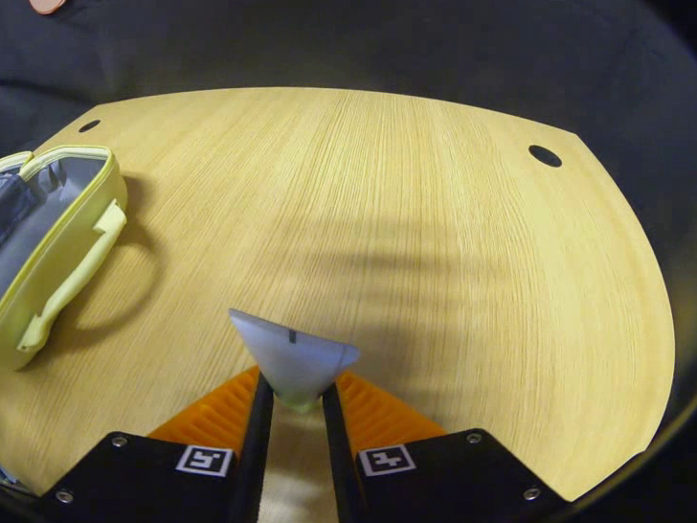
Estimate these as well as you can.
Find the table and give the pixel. (404,202)
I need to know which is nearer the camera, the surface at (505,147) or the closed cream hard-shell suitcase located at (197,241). No closed cream hard-shell suitcase in this image
